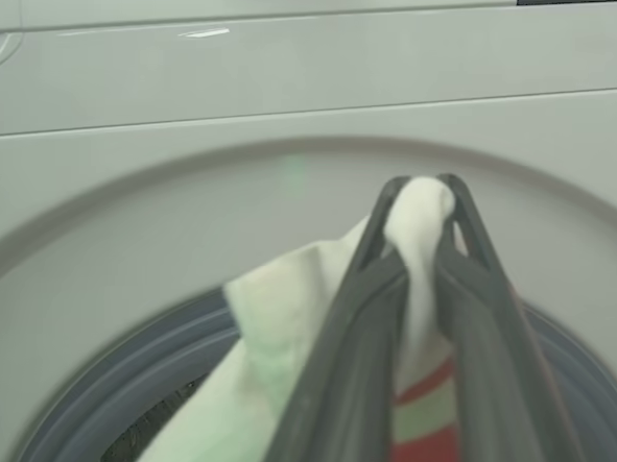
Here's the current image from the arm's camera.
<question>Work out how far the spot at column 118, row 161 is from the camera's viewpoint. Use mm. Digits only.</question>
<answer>219</answer>
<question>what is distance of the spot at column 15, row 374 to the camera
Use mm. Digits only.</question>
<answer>265</answer>
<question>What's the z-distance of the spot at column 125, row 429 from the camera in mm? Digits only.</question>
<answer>272</answer>
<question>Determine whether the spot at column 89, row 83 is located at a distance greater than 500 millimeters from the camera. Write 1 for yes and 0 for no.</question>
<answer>0</answer>
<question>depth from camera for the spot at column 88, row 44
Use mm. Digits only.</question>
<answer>210</answer>
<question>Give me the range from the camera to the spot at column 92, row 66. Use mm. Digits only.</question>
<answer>212</answer>
